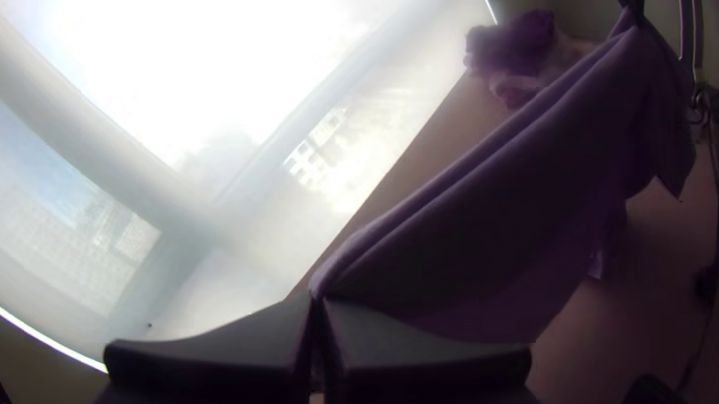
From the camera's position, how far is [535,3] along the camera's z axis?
898mm

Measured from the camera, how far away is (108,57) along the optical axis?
433mm

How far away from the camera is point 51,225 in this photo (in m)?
0.432

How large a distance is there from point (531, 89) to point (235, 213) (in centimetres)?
78.0

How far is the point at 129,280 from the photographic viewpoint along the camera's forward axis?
1.942 feet

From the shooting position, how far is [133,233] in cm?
57.9

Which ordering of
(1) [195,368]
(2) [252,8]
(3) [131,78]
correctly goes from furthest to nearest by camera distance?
1. (2) [252,8]
2. (3) [131,78]
3. (1) [195,368]

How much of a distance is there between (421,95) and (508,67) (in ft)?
1.218

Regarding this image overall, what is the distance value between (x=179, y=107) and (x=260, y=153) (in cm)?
23.1

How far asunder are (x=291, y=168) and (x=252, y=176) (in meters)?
0.103

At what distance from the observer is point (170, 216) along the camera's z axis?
0.626 metres

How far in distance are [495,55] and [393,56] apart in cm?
34.1

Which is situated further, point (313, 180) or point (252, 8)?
point (313, 180)

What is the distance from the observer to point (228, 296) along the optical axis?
0.771 m

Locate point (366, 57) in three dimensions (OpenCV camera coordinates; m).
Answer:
(0.031, -0.413, 0.808)

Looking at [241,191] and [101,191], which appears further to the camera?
[241,191]

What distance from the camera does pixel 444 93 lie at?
0.861m

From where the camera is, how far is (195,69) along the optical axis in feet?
1.858

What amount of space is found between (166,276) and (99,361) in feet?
1.292

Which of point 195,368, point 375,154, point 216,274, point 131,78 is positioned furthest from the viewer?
point 375,154

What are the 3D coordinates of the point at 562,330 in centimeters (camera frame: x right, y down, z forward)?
(30.0, 17.5, 34.2)

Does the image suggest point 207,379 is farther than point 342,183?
No

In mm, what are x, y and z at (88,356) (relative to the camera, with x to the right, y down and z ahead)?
(-771, 449, 538)
